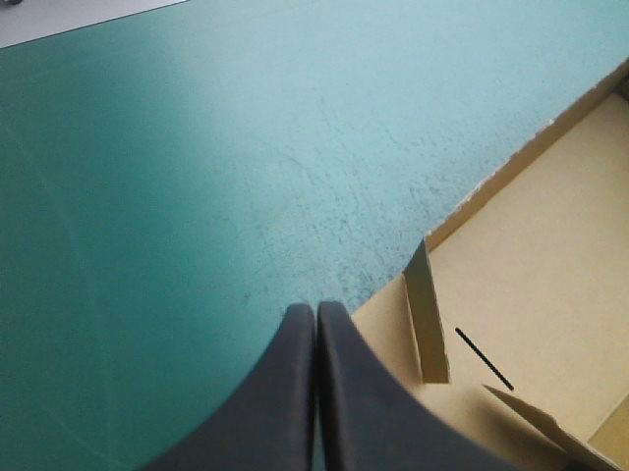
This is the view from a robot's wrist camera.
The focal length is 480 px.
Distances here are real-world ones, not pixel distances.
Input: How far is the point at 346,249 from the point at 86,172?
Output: 257 millimeters
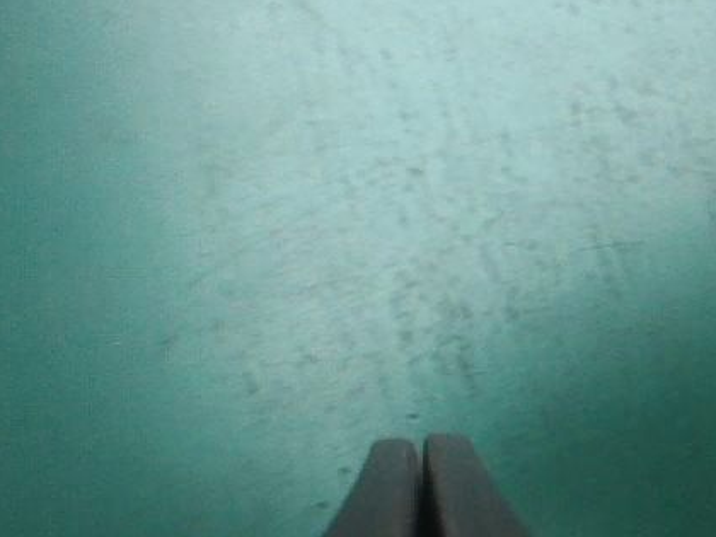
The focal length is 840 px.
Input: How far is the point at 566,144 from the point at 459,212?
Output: 53 millimeters
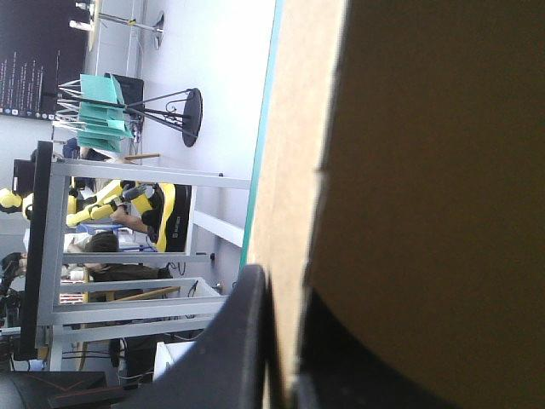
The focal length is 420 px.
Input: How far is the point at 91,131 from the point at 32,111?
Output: 1781 millimeters
